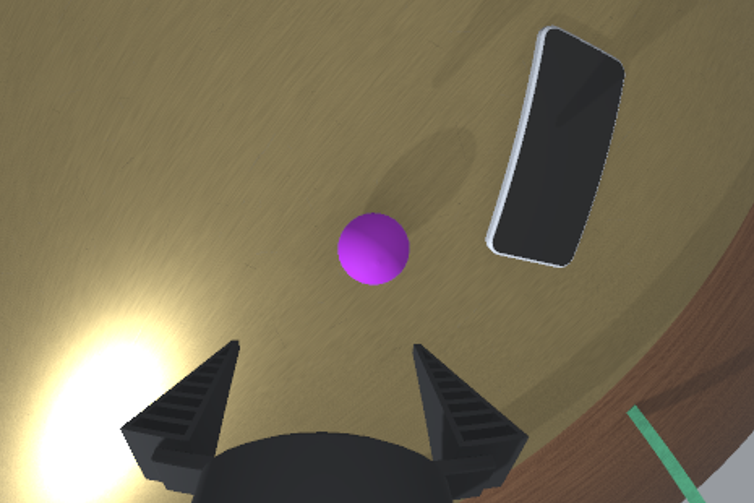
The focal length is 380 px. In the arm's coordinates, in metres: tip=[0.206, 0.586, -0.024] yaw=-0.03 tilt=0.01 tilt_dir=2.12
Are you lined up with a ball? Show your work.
Ball: pixel (373, 249)
Going straight down, the gripper lands at: (328, 276)
Error right in the picture ≈ 0.023 m
Error up in the picture ≈ 0.035 m
Picture right, in the arm's axes = (cos(yaw), sin(yaw)) = (cos(-0.03), sin(-0.03)) = (1.000, -0.030)
Picture up, in the arm's axes = (-sin(yaw), cos(yaw)) = (0.030, 1.000)
Move = error right * picture right + error up * picture up = 0.023 * (1.000, -0.030) + 0.035 * (0.030, 1.000) = (0.024, 0.034) m
Target = tip + move = (0.206, 0.586) + (0.024, 0.034) = (0.230, 0.620) m
Length of the move = sqrt(0.024^2 + 0.034^2) = 0.042 m
Lined up (within 0.02 m)? 0.042 >= 0.02, so no
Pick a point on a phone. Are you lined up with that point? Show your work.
Phone: pixel (556, 150)
Going straight down, the gripper lands at: (328, 276)
Error right in the picture ≈ 0.138 m
Error up in the picture ≈ 0.089 m
Picture right, in the arm's axes = (cos(yaw), sin(yaw)) = (cos(-0.03), sin(-0.03)) = (1.000, -0.030)
Picture up, in the arm's axes = (-sin(yaw), cos(yaw)) = (0.030, 1.000)
Move = error right * picture right + error up * picture up = 0.138 * (1.000, -0.030) + 0.089 * (0.030, 1.000) = (0.141, 0.085) m
Target = tip + move = (0.206, 0.586) + (0.141, 0.085) = (0.347, 0.671) m
Length of the move = sqrt(0.141^2 + 0.085^2) = 0.165 m
Lined up (within 0.02 m)? 0.165 >= 0.02, so no
